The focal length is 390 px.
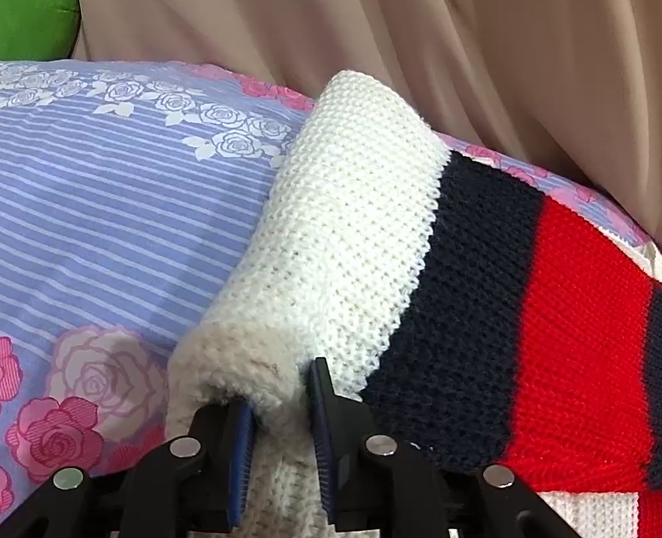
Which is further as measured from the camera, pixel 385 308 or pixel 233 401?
pixel 385 308

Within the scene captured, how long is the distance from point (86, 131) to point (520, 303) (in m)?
0.21

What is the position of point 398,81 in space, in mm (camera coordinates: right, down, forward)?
(59, -151, 288)

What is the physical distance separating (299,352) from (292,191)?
5.7 cm

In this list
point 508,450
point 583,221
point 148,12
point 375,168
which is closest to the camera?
point 508,450

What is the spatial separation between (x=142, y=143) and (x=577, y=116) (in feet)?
0.99

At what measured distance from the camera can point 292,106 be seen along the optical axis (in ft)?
0.84

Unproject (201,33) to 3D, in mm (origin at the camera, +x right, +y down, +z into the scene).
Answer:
(-105, -204, 277)

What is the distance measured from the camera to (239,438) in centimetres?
8.1

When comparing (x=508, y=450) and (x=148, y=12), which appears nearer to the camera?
(x=508, y=450)

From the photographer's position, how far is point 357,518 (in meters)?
0.07

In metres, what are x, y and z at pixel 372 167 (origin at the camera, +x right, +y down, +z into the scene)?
(0.017, -0.040, 0.150)

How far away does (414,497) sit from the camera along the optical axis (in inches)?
2.51

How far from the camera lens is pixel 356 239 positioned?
0.429ft

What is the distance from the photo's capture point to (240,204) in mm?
155

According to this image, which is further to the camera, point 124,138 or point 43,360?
point 124,138

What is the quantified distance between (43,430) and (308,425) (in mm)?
79

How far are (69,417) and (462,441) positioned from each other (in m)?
0.12

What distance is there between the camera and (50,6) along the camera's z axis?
229 mm

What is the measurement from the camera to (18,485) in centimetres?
7.0

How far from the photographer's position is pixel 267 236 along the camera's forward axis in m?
0.12

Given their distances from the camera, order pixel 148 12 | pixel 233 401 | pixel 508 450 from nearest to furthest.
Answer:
pixel 233 401, pixel 508 450, pixel 148 12

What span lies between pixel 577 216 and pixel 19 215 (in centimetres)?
26.4
